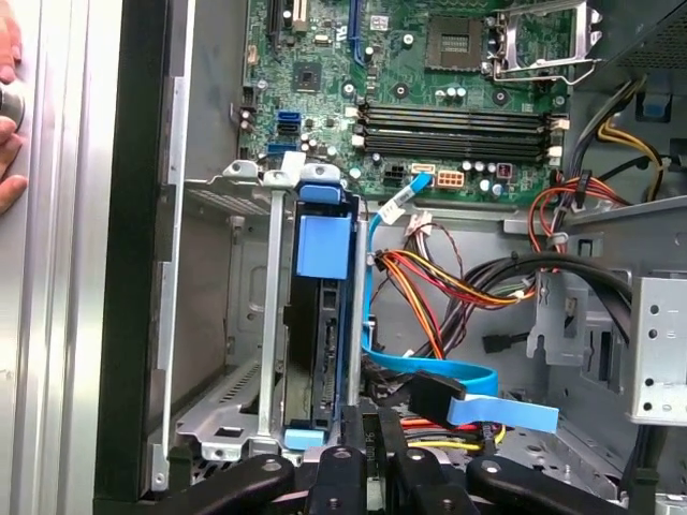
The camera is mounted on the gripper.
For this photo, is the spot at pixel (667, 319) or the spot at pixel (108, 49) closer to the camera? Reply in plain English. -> It looks like the spot at pixel (667, 319) is nearer.
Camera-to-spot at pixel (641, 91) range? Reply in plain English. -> Its depth is about 31.7 cm.
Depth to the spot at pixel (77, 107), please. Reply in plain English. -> It's about 34.4 cm away.
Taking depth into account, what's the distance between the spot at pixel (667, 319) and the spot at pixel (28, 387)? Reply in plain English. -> About 43.7 cm.
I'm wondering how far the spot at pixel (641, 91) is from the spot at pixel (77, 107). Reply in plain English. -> Roughly 44.3 cm.
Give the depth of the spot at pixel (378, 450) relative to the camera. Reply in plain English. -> It's 13.1 cm away.
